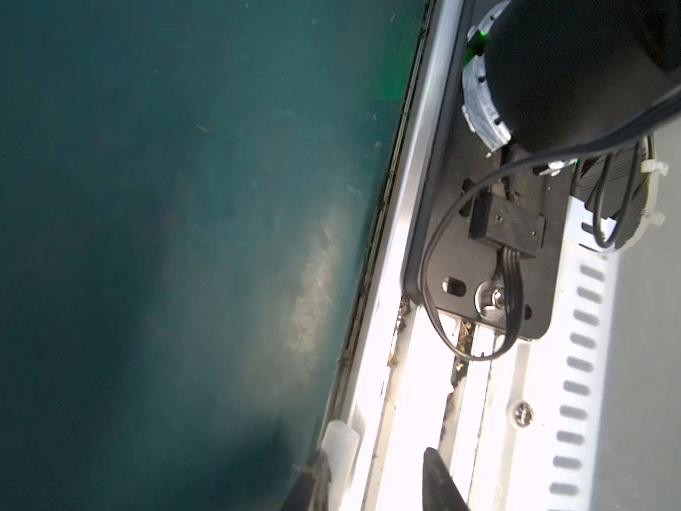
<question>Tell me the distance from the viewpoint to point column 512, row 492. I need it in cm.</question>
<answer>12.7</answer>
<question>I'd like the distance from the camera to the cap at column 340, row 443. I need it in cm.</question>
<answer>11.0</answer>
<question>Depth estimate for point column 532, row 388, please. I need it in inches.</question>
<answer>5.3</answer>
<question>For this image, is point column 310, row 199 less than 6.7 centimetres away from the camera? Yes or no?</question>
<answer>no</answer>
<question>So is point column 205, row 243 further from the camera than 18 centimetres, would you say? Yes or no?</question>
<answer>no</answer>
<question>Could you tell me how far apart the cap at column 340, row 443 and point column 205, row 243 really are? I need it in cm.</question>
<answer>7.6</answer>
